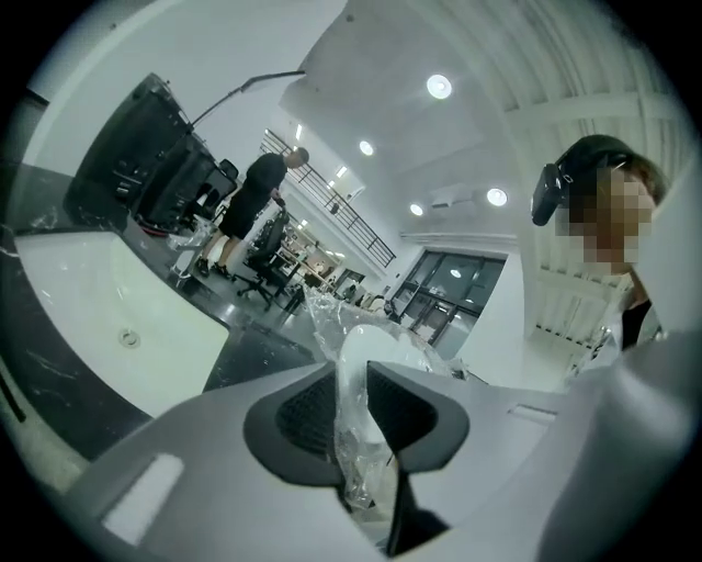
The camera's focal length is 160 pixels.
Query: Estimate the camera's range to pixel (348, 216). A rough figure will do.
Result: 633 centimetres
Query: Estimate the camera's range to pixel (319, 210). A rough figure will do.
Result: 567 centimetres
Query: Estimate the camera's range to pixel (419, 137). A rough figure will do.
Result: 371 centimetres
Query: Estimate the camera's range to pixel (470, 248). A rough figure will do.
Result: 465 centimetres
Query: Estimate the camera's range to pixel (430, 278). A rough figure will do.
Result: 583 centimetres
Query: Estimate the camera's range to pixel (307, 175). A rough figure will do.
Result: 549 centimetres
